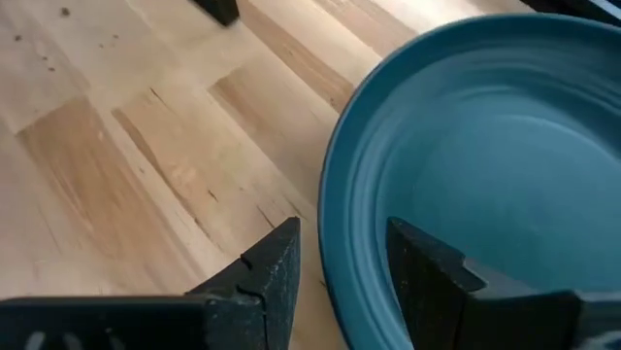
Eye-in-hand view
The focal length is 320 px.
pre-approach end effector alignment for the dark teal-grey plate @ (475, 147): Right 0.067 meters and up 0.015 meters.
TCP approach distance the dark teal-grey plate: 0.053 meters.
